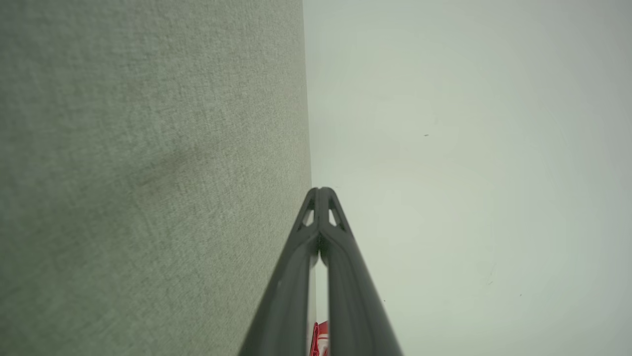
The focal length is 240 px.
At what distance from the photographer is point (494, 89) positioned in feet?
1.278

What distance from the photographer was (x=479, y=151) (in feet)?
1.322

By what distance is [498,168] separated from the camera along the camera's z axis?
403mm

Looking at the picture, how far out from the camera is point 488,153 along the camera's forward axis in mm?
401

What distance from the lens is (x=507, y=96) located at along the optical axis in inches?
15.31

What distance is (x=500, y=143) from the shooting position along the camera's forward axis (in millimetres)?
398
